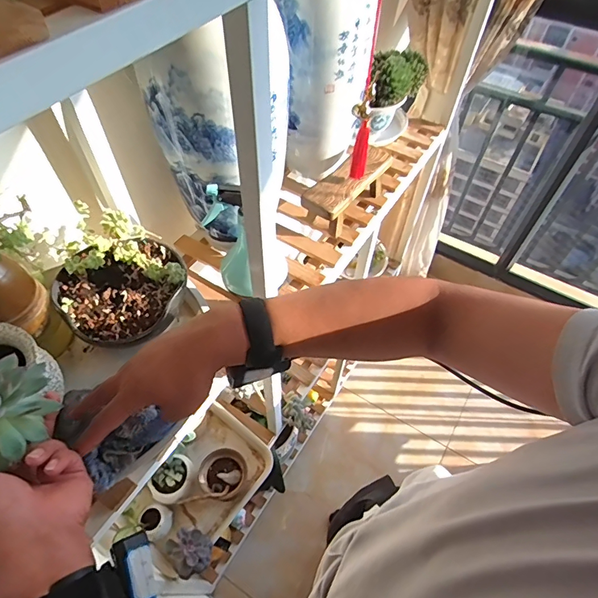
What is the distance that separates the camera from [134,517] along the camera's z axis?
879 mm

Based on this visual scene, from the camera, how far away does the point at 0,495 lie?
0.333 m

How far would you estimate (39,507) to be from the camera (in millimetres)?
342

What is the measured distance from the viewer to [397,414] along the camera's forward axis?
1.712m

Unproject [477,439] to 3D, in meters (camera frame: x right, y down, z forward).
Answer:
(0.693, 0.545, 1.622)

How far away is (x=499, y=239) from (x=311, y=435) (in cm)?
150.7

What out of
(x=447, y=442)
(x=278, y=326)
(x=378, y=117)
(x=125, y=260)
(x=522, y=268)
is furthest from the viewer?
(x=522, y=268)

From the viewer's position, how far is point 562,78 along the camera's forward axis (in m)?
1.356

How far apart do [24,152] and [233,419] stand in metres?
0.726

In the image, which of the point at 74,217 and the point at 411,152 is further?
the point at 411,152

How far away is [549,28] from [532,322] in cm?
135.0

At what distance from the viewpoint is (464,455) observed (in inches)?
63.55

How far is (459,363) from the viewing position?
409mm

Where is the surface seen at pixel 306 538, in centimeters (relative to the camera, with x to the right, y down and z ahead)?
(2.7, 84.1, 146.8)

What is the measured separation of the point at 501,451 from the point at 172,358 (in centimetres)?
158.8

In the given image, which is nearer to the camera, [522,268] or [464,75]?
[464,75]

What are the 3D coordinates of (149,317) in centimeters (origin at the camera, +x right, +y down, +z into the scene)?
(-19.2, 2.4, 53.4)

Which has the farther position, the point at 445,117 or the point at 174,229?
the point at 445,117

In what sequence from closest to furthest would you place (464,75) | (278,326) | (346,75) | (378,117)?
1. (278,326)
2. (346,75)
3. (378,117)
4. (464,75)

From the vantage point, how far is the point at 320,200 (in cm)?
78.3

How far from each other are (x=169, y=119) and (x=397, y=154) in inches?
24.69

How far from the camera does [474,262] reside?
196.9cm

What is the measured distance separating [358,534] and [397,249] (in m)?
1.397
